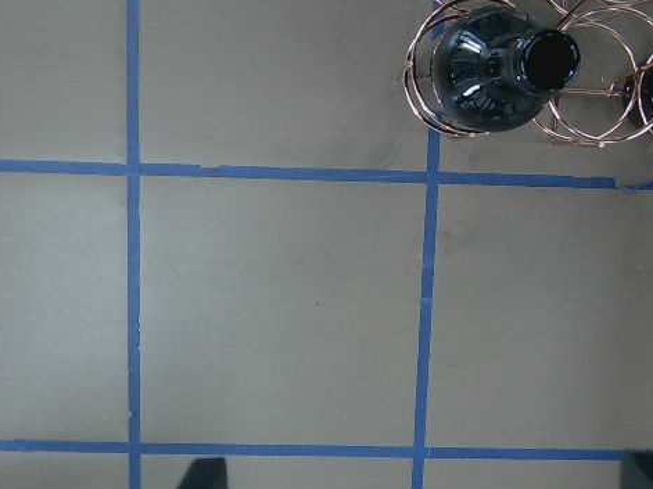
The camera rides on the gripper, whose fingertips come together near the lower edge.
Distance from the jaw tips to the bottle at pixel (474, 64) along the approach axis?
1) 14.3 inches 2) 7.9 inches
Answer:
2)
What's the planar correction from the current tool axis to the bottle at pixel (474, 64)?
1) left 1.7 inches, up 5.2 inches 2) right 1.7 inches, down 5.2 inches 3) right 1.7 inches, up 5.2 inches 4) left 1.7 inches, down 5.2 inches
Answer:
3)
